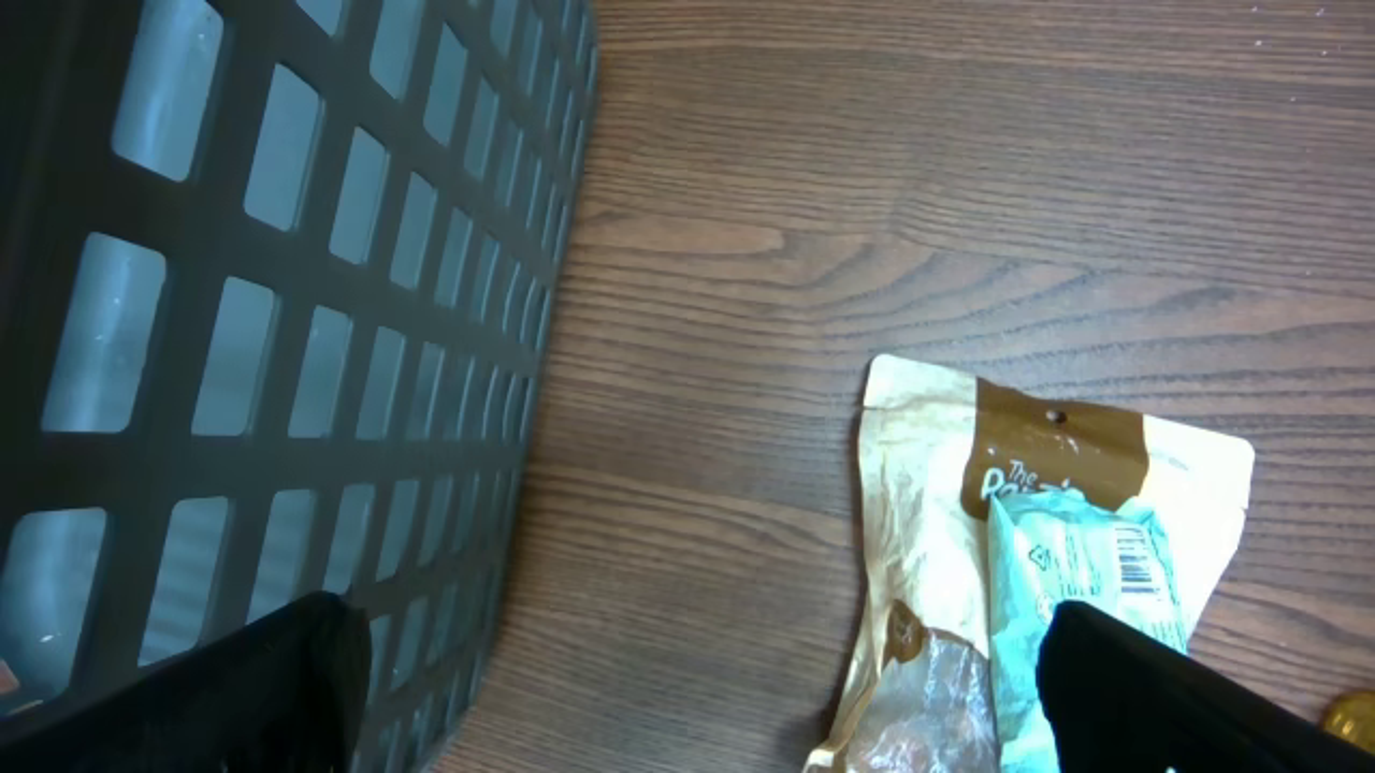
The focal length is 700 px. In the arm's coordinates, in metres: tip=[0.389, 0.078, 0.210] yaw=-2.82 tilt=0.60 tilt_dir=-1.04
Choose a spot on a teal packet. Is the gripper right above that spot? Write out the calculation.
Teal packet: at (1077, 550)
Spot straight below the gripper: (755, 526)
Error right in the picture ≈ 0.116 m
Error up in the picture ≈ -0.004 m
Picture right, in the arm's axes = (cos(yaw), sin(yaw)) = (cos(-2.82), sin(-2.82)) = (-0.949, -0.316)
Picture up, in the arm's axes = (-sin(yaw), cos(yaw)) = (0.316, -0.949)
Move = error right × picture right + error up × picture up = 0.116 × (-0.949, -0.316) + (-0.004) × (0.316, -0.949) = (-0.111, -0.033) m
Target = tip + move = (0.389, 0.078) + (-0.111, -0.033) = (0.278, 0.045) m
Length of the move = √((-0.111)² + (-0.033)²) = 0.116 m
Lined up (within 0.02 m)? 0.116 ≥ 0.02, so no
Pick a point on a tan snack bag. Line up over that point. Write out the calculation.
Tan snack bag: at (967, 441)
Spot straight below the gripper: (755, 526)
Error right in the picture ≈ 0.084 m
Error up in the picture ≈ 0.036 m
Picture right, in the arm's axes = (cos(yaw), sin(yaw)) = (cos(-2.82), sin(-2.82)) = (-0.949, -0.316)
Picture up, in the arm's axes = (-sin(yaw), cos(yaw)) = (0.316, -0.949)
Move = error right × picture right + error up × picture up = 0.084 × (-0.949, -0.316) + 0.036 × (0.316, -0.949) = (-0.068, -0.061) m
Target = tip + move = (0.389, 0.078) + (-0.068, -0.061) = (0.321, 0.017) m
Length of the move = √((-0.068)² + (-0.061)²) = 0.091 m
Lined up to begin with (within 0.02 m)? 0.091 ≥ 0.02, so no
